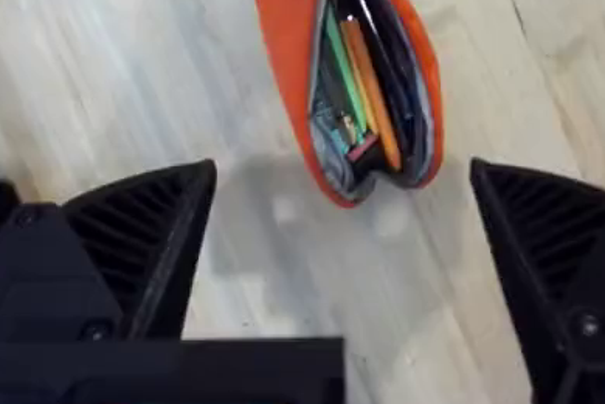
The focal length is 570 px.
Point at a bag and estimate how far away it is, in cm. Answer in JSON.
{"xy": [297, 41], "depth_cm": 35.1}
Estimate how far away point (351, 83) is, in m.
0.404
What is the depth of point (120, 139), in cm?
42.8
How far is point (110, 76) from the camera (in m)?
0.427
